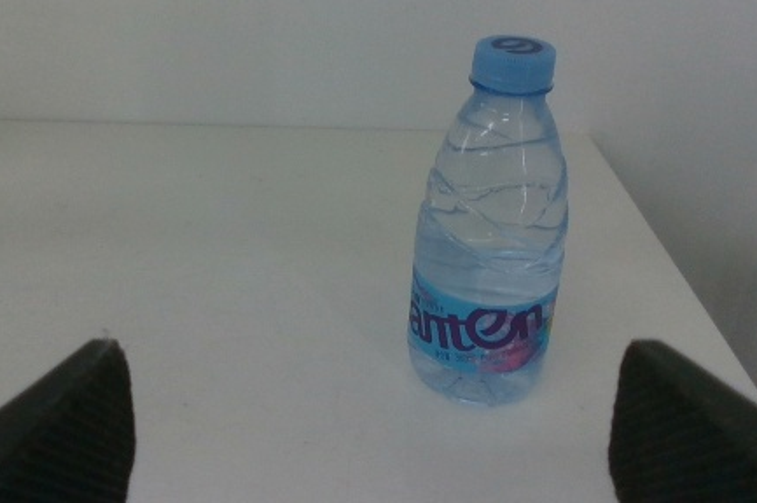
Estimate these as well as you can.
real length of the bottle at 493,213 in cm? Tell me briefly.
Estimated 16.8 cm.
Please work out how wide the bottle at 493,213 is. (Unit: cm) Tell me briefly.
6.2 cm wide.
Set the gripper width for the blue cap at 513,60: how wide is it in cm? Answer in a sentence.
It's about 3.0 cm across.
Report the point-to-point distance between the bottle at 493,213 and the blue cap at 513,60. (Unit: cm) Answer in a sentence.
It's about 6.4 cm.
